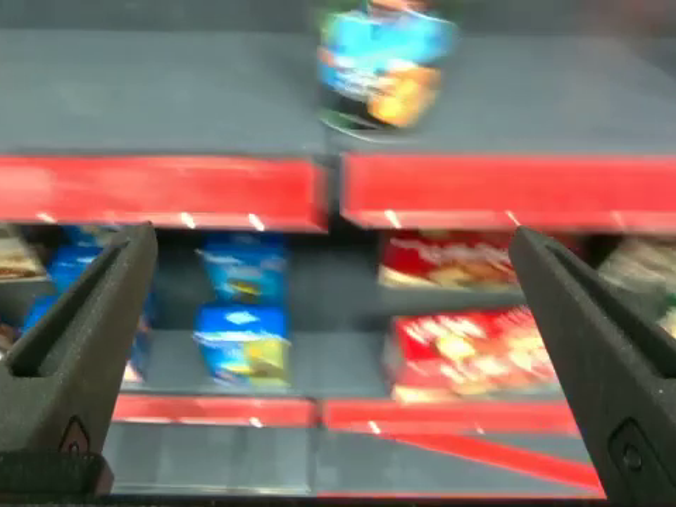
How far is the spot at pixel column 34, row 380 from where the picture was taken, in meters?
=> 0.069 m or so.
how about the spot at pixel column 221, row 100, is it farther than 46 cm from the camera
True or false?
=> False.
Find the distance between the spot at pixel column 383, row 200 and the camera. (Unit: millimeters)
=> The camera is 275 mm from the spot at pixel column 383, row 200.
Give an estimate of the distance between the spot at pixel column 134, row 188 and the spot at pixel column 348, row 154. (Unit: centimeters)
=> Just about 12.8 cm.
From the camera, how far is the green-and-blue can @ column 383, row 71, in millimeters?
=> Roughly 238 mm from the viewpoint.
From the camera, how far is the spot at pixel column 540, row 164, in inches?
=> Close to 10.7 in.
